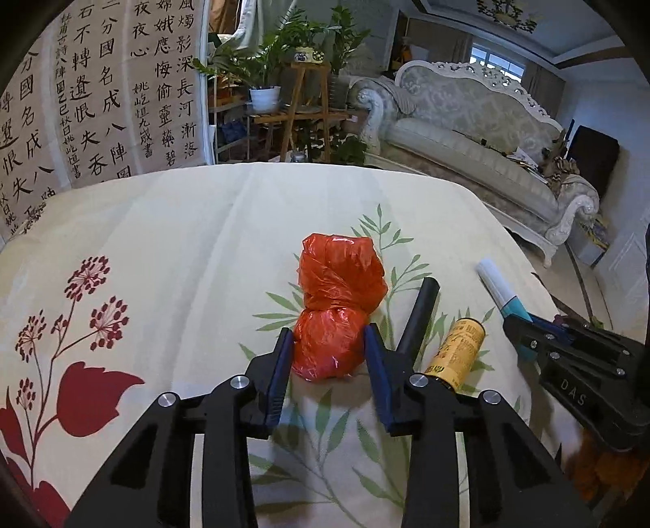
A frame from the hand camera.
1. Taking the crumpled red plastic bag at (339, 300) as the closer one, how much farther is pixel (284, 219) in centimetres? Digits only.
8.8
2. I want to know how far pixel (332, 143) is from the camera. Use centimetres. Digits only.
137.1
3. which of pixel (185, 102) and the floral tablecloth at (183, 227) does the camera see from farther away
pixel (185, 102)
4. Okay, how far behind pixel (339, 272) does pixel (435, 236) sit in centimetres? Digits only.
9.7
5. closest to cam between pixel (366, 64) and pixel (494, 359)?
pixel (494, 359)
